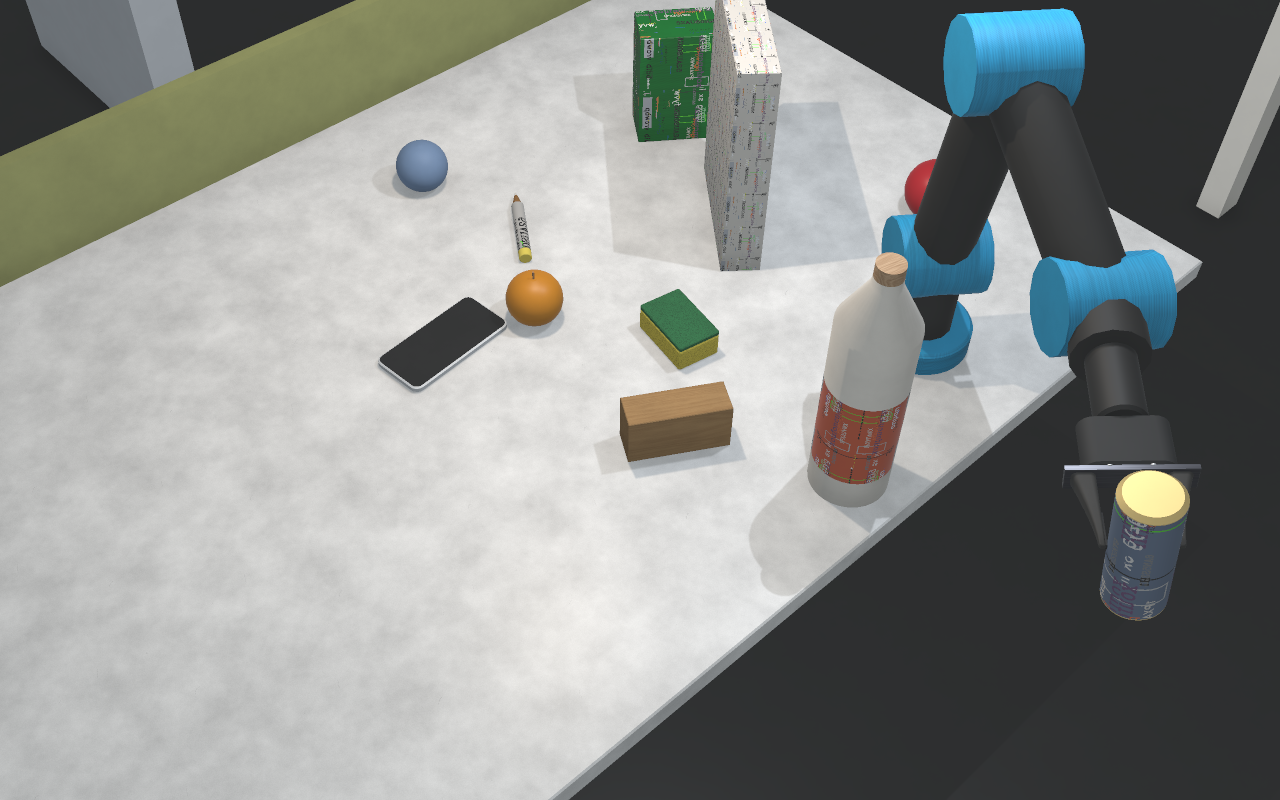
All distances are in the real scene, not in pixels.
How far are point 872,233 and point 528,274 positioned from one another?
0.458m

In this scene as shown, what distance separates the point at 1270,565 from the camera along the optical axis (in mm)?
2278

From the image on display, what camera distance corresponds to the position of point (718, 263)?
1734mm

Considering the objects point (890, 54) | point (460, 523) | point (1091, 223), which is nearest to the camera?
point (1091, 223)

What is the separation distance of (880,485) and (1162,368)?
131.9cm

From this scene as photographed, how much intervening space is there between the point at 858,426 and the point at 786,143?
2.085 feet

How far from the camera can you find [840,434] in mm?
1405

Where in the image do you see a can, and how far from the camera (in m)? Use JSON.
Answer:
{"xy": [1143, 544], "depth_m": 1.052}

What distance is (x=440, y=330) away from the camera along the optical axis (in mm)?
1635

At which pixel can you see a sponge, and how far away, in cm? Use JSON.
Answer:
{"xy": [679, 329], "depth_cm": 160.4}

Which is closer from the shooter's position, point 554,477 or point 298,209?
point 554,477

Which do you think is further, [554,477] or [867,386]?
[554,477]

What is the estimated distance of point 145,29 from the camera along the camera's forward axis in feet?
8.713

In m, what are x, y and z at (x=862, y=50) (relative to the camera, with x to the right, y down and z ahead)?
(0.517, -0.812, 3.236)

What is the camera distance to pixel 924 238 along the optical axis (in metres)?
1.490

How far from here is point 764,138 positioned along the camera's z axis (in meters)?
1.575

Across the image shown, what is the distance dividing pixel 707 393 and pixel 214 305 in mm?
614

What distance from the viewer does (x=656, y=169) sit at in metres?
1.855

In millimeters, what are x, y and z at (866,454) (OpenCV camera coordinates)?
(230, 55, 1417)
